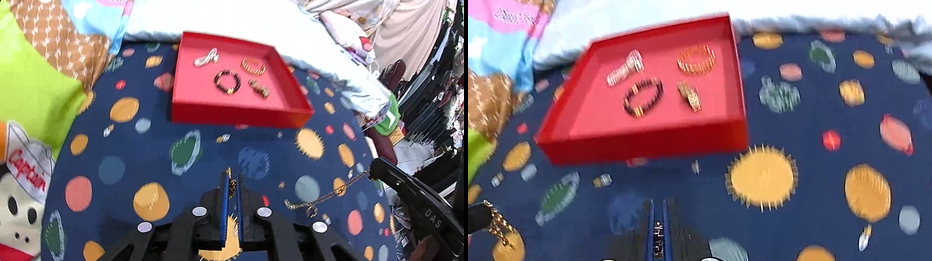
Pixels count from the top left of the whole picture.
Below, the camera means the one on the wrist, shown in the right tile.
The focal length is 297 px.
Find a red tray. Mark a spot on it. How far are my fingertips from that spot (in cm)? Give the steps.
Where the fingertips would meet: at (661, 218), depth ≈ 12.9 cm
Red tray: at (658, 138), depth ≈ 29.8 cm
Forward = object depth - fingertip depth = 29.8 - 12.9 = 16.9 cm
Right of the fingertips ≈ -0.2 cm
Down from the fingertips ≈ -3.5 cm
Total distance = √(forward² + right² + down²) = √(16.9² + (-0.2)² + (-3.5)²) = 17.3 cm
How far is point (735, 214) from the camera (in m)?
0.255
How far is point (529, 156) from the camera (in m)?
0.398
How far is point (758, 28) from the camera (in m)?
0.432
